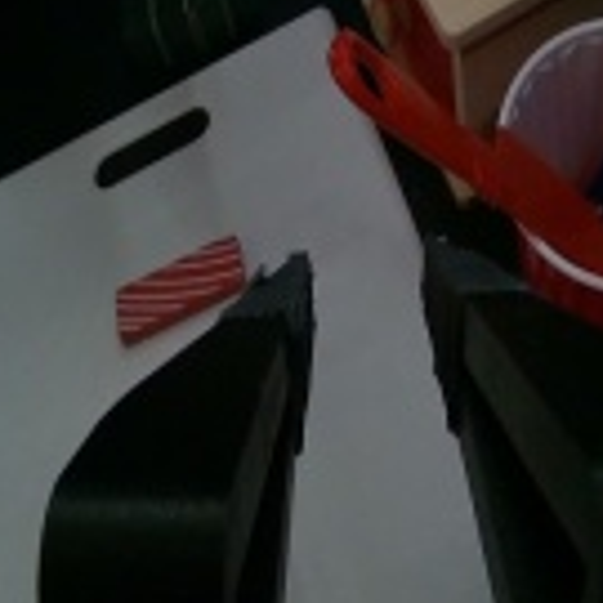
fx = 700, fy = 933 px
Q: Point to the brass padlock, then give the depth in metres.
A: Not found.
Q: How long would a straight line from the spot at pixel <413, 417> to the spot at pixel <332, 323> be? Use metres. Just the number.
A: 0.058
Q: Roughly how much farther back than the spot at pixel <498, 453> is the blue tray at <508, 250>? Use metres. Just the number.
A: Not in view.
